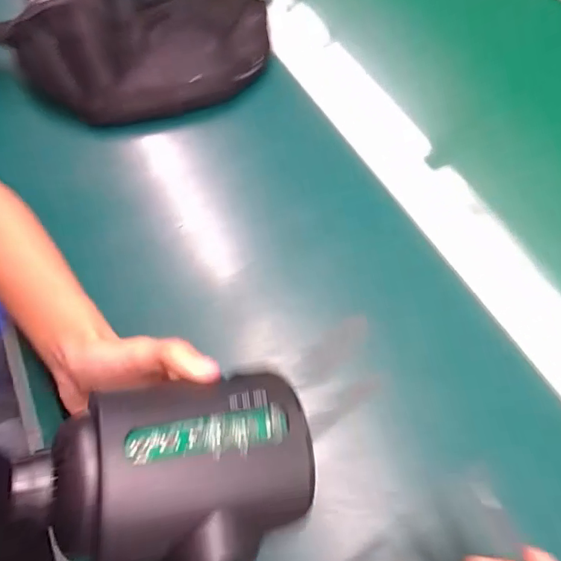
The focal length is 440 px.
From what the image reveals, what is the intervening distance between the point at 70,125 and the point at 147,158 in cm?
9.3

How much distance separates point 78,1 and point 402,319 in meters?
0.426

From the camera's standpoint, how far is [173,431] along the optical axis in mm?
197

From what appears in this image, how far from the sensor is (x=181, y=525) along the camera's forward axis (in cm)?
19.5

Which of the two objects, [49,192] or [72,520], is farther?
[49,192]

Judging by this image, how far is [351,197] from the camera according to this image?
15.76 inches

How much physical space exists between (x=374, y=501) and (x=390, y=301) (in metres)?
0.162

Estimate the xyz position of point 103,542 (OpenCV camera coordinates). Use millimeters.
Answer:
(-72, 104, 189)

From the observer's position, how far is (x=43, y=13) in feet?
1.254

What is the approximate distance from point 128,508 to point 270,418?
0.229ft

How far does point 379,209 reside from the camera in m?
0.396

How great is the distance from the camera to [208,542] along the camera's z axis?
189 millimetres

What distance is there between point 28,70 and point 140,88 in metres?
0.123

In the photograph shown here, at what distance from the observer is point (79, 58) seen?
1.288 feet

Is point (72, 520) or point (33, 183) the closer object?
point (72, 520)

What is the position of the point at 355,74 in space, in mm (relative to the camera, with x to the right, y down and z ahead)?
(154, -430, 878)

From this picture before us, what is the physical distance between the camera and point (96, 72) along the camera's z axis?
396 millimetres

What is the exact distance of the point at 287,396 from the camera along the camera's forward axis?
0.225 m

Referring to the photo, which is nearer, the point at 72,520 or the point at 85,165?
the point at 72,520

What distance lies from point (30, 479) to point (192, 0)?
0.440 metres

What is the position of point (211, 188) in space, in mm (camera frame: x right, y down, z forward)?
(-67, -90, 412)
